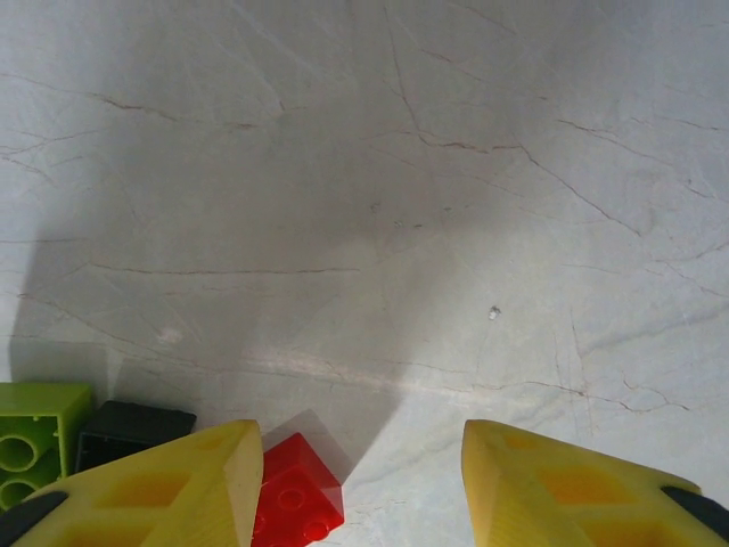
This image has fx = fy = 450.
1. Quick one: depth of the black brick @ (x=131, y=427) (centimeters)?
14.5 cm
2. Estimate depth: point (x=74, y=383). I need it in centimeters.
15.7 cm
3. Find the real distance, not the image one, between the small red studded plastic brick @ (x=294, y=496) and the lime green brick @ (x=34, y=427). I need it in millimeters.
88 mm
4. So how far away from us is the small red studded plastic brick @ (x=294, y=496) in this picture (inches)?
6.3 in
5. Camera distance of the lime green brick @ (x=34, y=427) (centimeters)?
14.1 cm
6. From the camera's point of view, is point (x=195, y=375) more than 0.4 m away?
no
